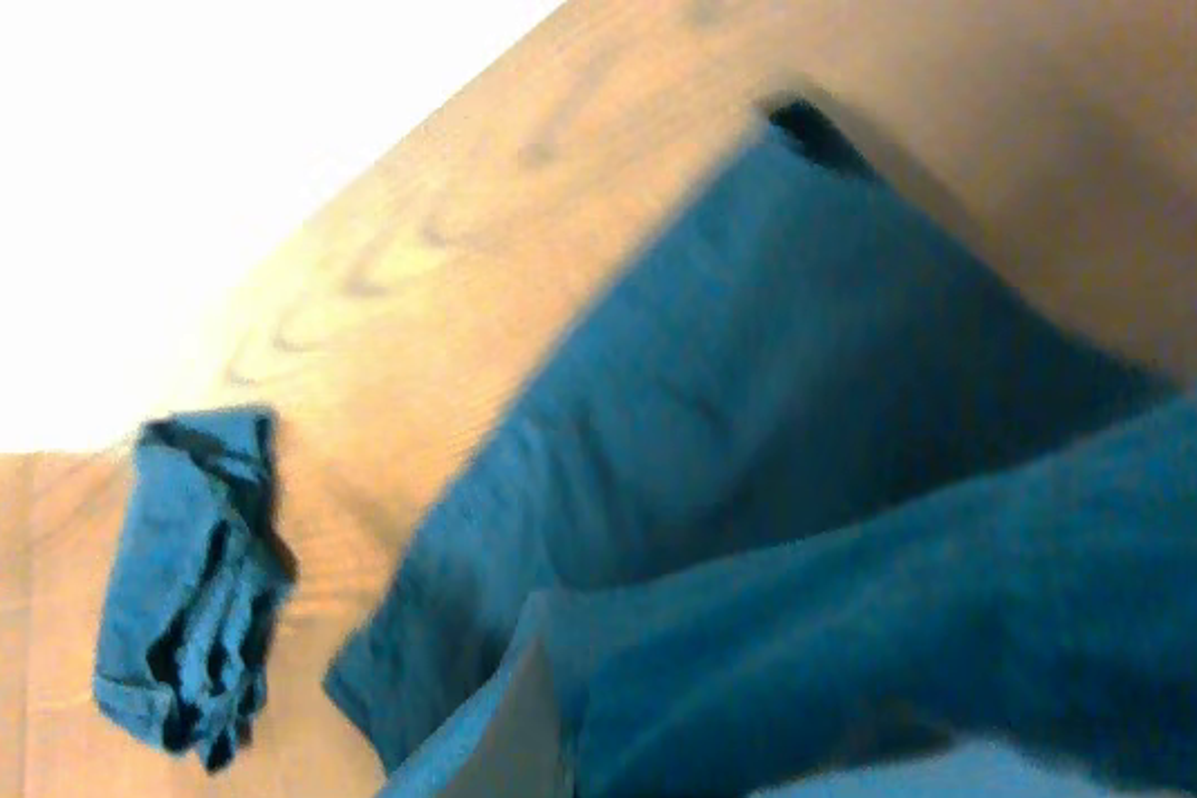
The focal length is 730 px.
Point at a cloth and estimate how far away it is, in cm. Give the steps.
Position in the image: (198, 586)
Opposite edges: (166, 749), (234, 409)
Span in pixels = sqrt((234 - 166)^2 + (749 - 409)^2) = 347 px
Actual span ≈ 28.8 cm
Depth = focal length * actual span / span in pixels = 730 * 28.8 / 347 = 60.6 cm
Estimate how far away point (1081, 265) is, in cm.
28.9
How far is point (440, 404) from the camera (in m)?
0.504
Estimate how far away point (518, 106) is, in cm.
49.1
